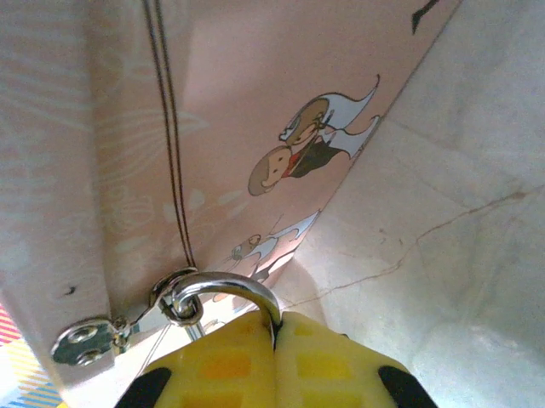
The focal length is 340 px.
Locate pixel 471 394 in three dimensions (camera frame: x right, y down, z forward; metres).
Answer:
(0.055, 0.052, 0.090)

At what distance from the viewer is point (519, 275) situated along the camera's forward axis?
0.238 ft

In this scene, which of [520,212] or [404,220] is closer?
[520,212]

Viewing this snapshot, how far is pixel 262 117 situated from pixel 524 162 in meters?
0.05

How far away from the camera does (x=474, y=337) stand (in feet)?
0.28

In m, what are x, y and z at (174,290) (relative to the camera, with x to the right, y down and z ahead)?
(-0.024, 0.022, 0.085)

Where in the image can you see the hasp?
(84, 340)

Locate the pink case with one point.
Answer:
[128,102]

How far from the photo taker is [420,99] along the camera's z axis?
7.8 centimetres

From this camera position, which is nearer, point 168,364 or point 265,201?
point 168,364

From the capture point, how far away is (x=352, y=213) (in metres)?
0.10

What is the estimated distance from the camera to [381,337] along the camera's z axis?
0.359ft

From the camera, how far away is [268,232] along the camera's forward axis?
107mm

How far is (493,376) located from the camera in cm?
8.3

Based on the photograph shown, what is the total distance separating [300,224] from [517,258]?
60 millimetres

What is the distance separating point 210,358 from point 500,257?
67mm

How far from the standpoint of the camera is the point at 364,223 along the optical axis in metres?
0.10
